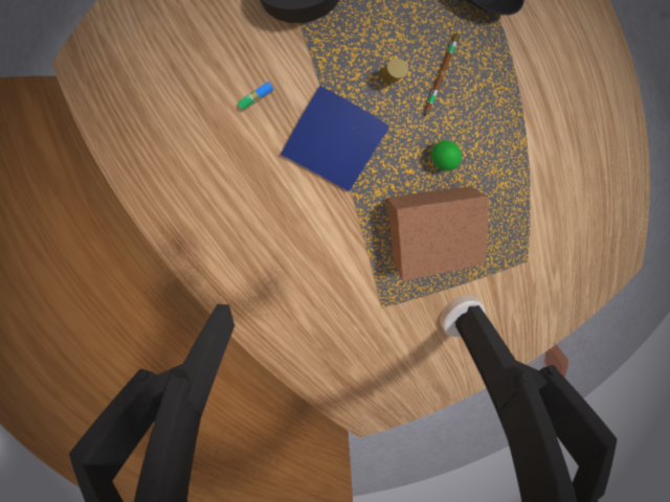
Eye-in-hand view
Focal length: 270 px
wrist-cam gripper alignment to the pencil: 0.139 metres right / 0.159 metres up
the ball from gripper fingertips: 0.279 metres
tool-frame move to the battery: 0.108 metres left / 0.118 metres up / 0.267 metres forward
